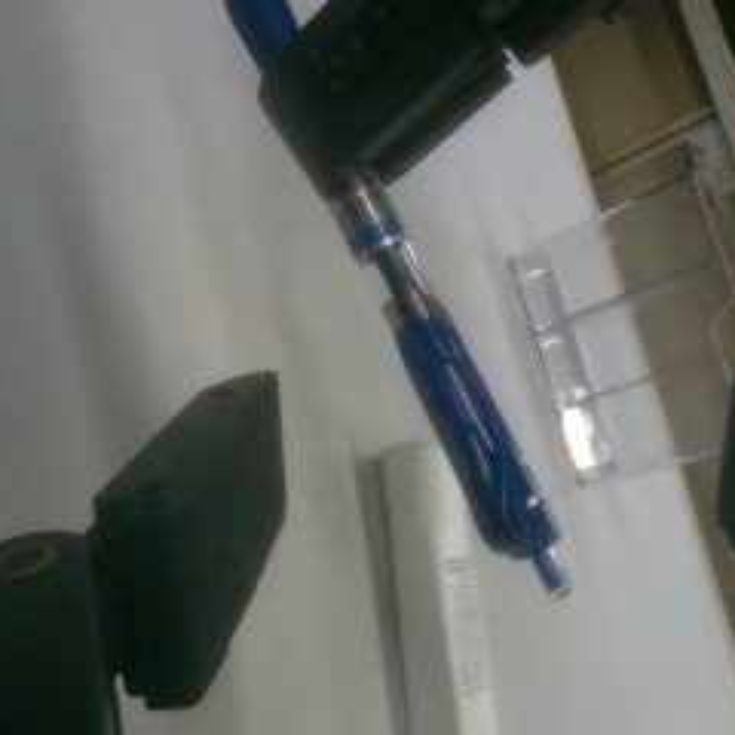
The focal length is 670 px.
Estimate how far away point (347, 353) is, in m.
0.22
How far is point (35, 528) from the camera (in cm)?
12.9
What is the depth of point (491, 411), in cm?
12.3
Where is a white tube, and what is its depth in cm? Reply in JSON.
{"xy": [439, 604], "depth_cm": 18.9}
